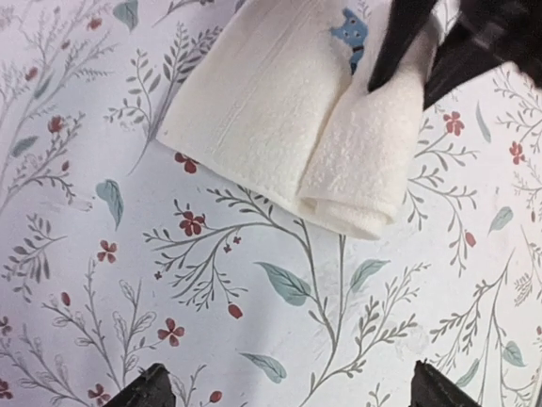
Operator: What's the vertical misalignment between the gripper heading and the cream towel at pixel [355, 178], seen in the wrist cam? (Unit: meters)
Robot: up by 0.045
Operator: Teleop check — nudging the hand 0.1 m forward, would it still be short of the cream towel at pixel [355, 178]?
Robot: no
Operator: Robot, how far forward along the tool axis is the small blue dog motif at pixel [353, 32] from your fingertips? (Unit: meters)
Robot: 0.146
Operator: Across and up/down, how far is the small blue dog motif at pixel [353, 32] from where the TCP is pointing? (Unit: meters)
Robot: right by 0.038 / up by 0.119
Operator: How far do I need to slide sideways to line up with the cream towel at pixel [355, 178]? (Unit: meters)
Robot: right by 0.028
